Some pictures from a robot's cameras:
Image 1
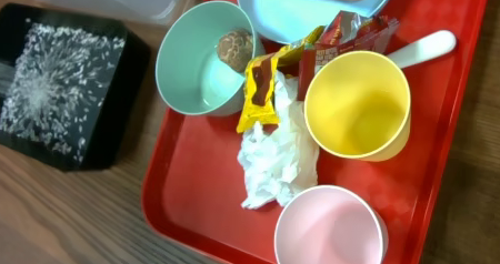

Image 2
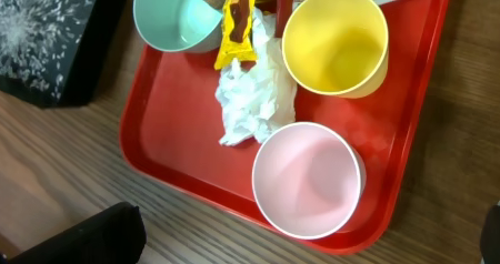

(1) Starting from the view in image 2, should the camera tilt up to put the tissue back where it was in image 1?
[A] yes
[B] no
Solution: A
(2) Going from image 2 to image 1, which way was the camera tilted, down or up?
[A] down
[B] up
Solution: B
